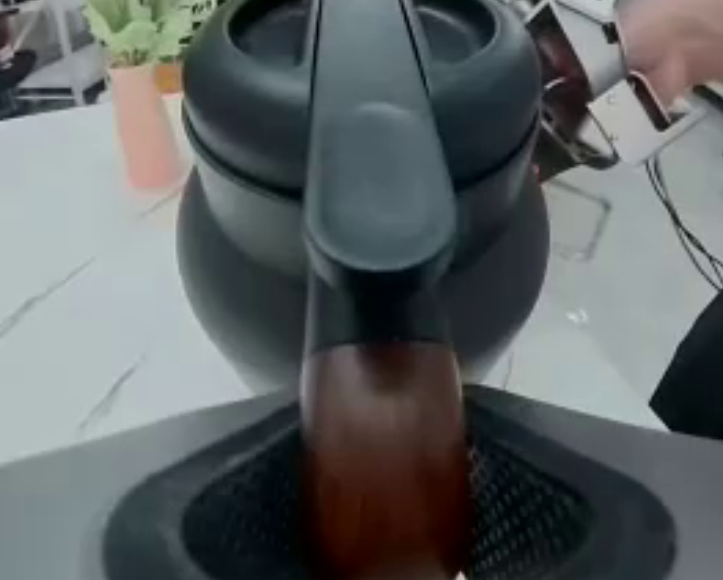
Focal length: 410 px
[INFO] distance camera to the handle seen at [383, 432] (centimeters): 7.7
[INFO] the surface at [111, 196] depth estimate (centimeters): 38.9
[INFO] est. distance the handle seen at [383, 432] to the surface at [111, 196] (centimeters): 42.5
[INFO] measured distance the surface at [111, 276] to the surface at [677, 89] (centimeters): 42.7
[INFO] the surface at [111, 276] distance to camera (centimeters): 32.0
